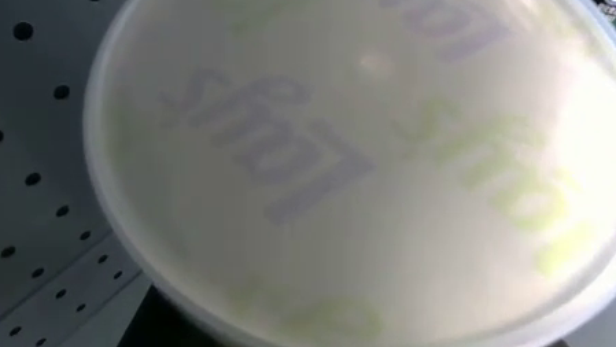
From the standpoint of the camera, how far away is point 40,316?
20.8cm

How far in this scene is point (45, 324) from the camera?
8.47 inches

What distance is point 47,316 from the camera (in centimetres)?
21.2

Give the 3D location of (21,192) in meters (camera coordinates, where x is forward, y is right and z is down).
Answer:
(0.158, -0.103, 0.007)

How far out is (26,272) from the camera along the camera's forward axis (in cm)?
18.4

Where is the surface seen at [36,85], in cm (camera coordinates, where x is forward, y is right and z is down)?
(13.8, -8.4, -2.7)

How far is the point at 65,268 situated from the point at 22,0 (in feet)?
0.41

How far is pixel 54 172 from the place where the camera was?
0.16m

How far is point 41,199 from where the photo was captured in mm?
167

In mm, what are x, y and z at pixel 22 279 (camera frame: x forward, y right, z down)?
(185, -122, 45)

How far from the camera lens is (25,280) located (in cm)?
18.6

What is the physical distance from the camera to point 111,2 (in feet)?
0.47

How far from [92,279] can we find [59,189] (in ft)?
0.24

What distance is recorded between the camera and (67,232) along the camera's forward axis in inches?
7.45
